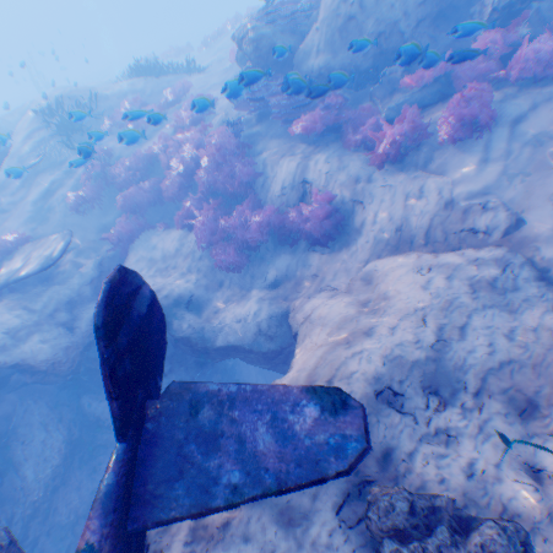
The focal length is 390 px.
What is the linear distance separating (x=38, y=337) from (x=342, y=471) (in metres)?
10.2

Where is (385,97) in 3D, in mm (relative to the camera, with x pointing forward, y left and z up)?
(11924, -2965, 4909)

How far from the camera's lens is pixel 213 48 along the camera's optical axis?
94.7 feet

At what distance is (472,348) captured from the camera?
6051 millimetres

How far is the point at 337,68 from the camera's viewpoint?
504 inches

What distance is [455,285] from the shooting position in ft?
22.6

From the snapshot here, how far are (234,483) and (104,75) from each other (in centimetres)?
5673

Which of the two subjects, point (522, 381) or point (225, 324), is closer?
point (522, 381)

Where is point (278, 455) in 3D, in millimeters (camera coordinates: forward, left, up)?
(3864, -17, -1845)

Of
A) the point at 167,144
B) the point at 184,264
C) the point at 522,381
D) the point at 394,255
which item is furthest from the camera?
the point at 167,144

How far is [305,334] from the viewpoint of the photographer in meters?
7.57

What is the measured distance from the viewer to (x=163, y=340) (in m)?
5.45

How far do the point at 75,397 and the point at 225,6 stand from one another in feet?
261

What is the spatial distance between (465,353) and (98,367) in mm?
10582

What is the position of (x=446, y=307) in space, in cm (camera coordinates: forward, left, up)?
(658, -271, -54)

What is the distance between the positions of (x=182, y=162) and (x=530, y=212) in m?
10.4

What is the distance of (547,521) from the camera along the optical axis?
14.5 ft

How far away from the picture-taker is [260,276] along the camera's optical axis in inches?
436

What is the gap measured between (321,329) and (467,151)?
509 centimetres

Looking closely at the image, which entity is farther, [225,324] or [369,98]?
[369,98]

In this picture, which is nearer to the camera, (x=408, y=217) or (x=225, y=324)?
(x=408, y=217)

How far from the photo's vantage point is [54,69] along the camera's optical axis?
234ft

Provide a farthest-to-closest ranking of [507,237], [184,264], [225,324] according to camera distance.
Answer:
[184,264] > [225,324] > [507,237]
